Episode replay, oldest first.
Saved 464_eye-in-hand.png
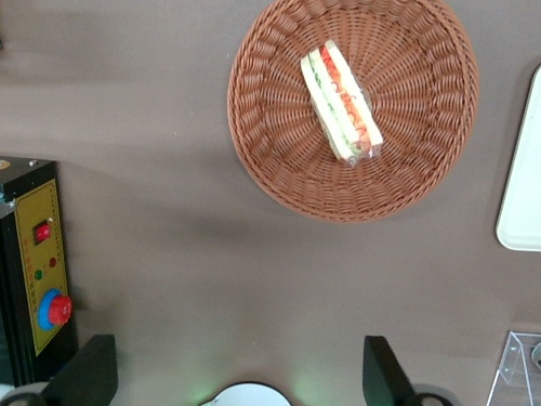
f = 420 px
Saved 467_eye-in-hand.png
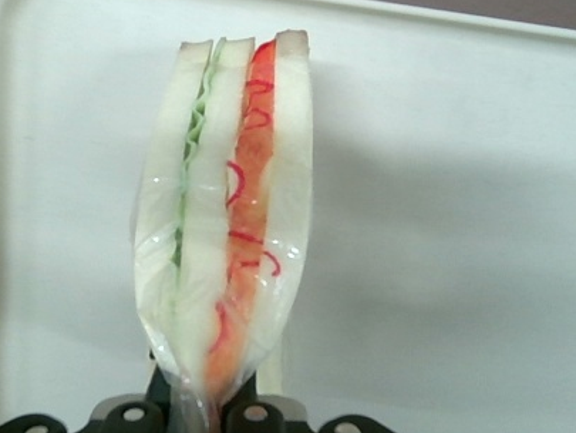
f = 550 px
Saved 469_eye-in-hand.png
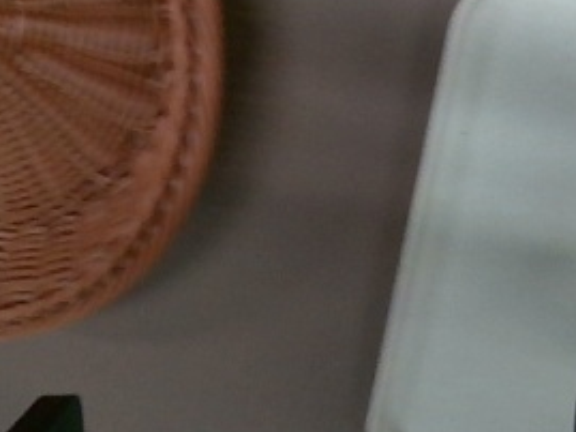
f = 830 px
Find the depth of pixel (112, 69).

From the lens, pixel (112, 69) is about 0.383 m away.

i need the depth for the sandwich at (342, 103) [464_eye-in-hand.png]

The sandwich at (342, 103) lies at roughly 0.456 m from the camera.

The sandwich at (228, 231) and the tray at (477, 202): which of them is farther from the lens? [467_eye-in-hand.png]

Of the sandwich at (228, 231) and the tray at (477, 202), the one farther from the camera is the tray.

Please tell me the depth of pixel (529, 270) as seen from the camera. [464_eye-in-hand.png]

The camera's distance to pixel (529, 270) comes out to 0.611 m.

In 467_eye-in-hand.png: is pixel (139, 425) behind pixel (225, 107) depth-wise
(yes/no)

No.

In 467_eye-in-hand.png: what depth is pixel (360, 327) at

Seen from the camera, pixel (360, 327) lies at a depth of 0.273 m.

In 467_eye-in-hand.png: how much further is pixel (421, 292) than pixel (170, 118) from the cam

The camera's distance to pixel (421, 292) is greater than its distance to pixel (170, 118) by 0.088 m.

